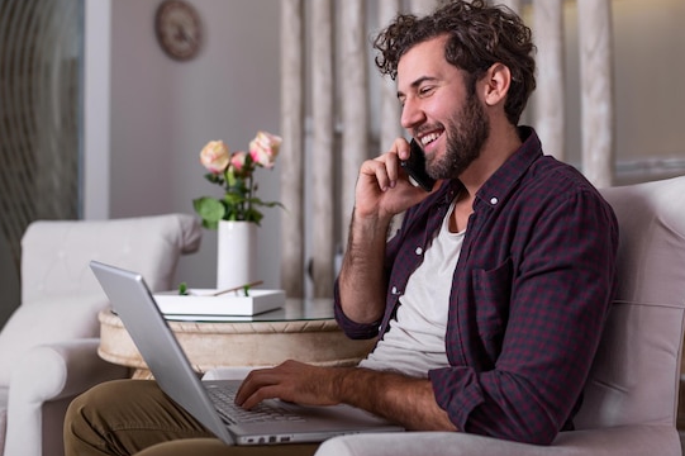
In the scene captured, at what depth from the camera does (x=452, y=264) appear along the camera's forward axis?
148 centimetres

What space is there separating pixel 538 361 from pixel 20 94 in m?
3.13

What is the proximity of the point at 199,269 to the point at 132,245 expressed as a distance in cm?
197

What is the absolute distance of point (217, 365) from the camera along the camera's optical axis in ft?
6.35

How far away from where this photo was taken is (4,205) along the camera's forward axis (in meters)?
3.55

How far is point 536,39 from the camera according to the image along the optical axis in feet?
9.13

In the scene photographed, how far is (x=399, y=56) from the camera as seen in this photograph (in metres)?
1.67

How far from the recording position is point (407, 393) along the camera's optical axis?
122cm

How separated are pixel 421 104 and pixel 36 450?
1.36 meters

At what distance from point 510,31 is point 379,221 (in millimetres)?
462

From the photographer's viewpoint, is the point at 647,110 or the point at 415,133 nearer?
the point at 415,133

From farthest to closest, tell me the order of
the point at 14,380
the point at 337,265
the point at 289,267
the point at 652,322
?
the point at 337,265 > the point at 289,267 > the point at 14,380 > the point at 652,322

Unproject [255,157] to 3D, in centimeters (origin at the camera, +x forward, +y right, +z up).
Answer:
(246, -26, 21)

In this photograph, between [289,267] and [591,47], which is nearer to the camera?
[591,47]

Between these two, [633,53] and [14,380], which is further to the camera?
[633,53]

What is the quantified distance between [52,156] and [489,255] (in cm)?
290

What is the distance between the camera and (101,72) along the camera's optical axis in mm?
3854

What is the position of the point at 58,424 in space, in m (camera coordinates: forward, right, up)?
(2.18, -0.75, -0.52)

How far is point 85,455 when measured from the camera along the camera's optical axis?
146cm

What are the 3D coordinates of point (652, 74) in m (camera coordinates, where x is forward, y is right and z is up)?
(5.98, 2.29, 1.14)

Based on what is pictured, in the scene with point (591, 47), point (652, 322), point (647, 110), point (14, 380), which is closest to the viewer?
point (652, 322)

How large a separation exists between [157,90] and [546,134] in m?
2.51

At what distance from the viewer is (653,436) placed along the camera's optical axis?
1230mm
